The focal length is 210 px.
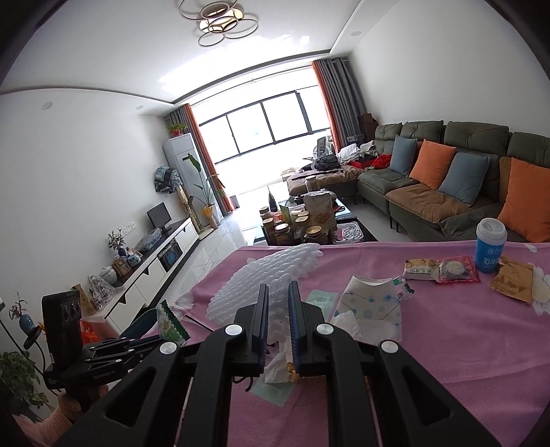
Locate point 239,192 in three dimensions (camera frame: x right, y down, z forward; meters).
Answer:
(-0.871, -1.079, 4.841)

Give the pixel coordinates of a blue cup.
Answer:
(490, 246)

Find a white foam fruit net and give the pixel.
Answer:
[264, 276]

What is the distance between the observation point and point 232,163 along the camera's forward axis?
477.3 cm

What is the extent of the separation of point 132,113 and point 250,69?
6.434ft

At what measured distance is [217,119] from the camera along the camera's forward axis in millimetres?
4237

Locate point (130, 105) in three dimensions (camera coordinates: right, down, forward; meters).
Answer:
(-2.007, -1.827, 1.934)

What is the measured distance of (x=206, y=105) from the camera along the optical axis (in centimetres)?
363.2

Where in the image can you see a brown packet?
(512, 283)

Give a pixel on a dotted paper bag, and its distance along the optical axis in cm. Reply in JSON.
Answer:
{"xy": [372, 301], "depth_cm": 20.6}

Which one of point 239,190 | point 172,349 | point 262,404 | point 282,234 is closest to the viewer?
point 172,349

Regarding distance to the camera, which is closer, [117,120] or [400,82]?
[400,82]

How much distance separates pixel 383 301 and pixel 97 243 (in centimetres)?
232.5

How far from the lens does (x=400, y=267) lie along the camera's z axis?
307 millimetres

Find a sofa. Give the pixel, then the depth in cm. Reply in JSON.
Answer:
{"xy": [422, 200], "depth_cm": 113.7}

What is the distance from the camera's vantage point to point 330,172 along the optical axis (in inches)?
98.07

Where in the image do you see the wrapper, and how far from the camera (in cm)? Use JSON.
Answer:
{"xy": [170, 325], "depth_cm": 21.4}

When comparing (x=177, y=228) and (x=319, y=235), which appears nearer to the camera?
(x=319, y=235)

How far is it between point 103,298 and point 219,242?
1.724m

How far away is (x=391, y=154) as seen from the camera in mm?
2078

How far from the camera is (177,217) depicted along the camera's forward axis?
3.129 m

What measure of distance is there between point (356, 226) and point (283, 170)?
13.180 ft

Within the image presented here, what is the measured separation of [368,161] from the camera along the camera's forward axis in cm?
230.3
